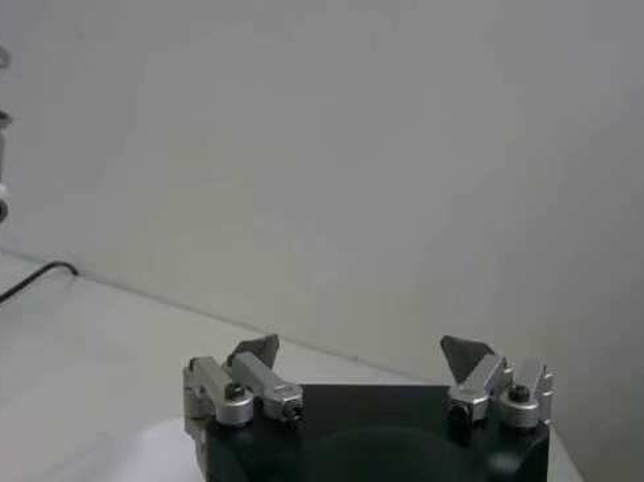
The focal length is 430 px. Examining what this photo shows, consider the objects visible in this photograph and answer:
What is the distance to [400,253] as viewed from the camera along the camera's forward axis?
20.66 inches

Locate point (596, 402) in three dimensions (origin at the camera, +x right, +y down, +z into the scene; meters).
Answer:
(0.337, 0.199, 0.508)

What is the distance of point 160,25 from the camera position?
1.789ft

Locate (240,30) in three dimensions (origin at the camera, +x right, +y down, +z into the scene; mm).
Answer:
(-98, -255, 524)

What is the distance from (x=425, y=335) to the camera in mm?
537

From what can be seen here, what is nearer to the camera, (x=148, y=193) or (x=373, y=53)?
(x=373, y=53)

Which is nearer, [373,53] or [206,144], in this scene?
[373,53]

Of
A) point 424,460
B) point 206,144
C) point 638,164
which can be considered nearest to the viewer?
point 424,460

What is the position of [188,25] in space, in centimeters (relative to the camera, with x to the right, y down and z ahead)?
(-16.5, -26.7, 53.7)

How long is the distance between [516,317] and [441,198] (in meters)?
0.172

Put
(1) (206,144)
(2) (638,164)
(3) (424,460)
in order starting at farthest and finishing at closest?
(1) (206,144) > (2) (638,164) > (3) (424,460)

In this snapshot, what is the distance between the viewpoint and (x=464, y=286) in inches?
20.30

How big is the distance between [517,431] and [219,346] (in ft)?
1.396

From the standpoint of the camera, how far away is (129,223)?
1.960 ft

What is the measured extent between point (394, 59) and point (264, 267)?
0.300 meters

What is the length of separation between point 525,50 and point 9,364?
60.5 centimetres

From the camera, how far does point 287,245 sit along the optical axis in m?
0.554

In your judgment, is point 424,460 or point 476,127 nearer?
point 424,460

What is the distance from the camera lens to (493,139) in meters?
0.480

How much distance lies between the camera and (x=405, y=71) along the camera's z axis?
0.489m

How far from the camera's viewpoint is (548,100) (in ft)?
1.513

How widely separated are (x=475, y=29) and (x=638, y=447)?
0.539 meters

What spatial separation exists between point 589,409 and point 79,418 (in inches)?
21.85
